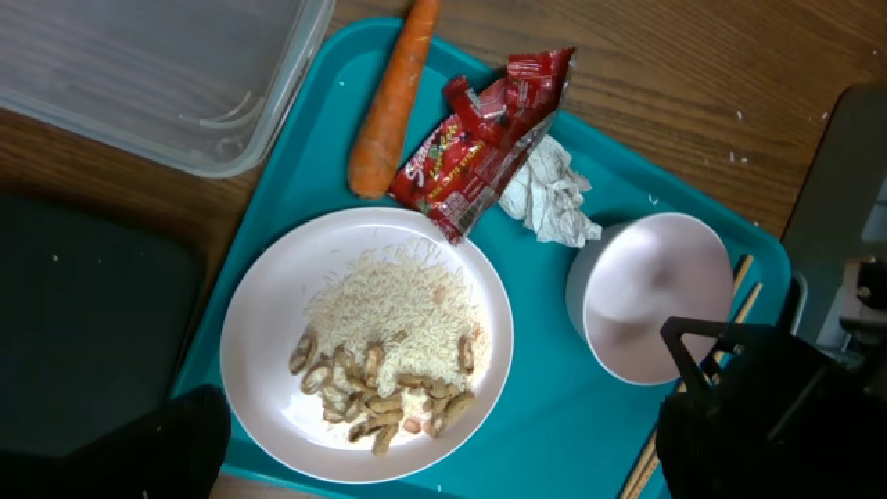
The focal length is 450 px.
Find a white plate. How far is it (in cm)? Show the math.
Location: (266, 320)
Edges: (221, 345), (512, 345)
Apparent size = 512 - 221 = 291 px
Physical size: about 18.7 cm
Distance from the camera = focal length * physical size / apparent size = 450 * 18.7 / 291 = 28.9 cm
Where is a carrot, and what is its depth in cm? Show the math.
Location: (377, 150)
Edges: (377, 92), (414, 101)
Apparent size = sqrt((414 - 377)^2 + (101 - 92)^2) = 38 px
Physical size: about 2.1 cm
Distance from the camera = focal length * physical size / apparent size = 450 * 2.1 / 38 = 24.9 cm
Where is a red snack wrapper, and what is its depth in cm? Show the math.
Location: (451, 180)
Edges: (422, 211), (535, 55)
Apparent size = sqrt((535 - 422)^2 + (211 - 55)^2) = 193 px
Physical size: about 11.0 cm
Distance from the camera = focal length * physical size / apparent size = 450 * 11.0 / 193 = 25.6 cm
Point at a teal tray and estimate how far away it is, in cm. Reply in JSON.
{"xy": [556, 444], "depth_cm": 35.9}
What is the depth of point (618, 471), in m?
0.380
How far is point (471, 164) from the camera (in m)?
0.282
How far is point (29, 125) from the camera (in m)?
0.243
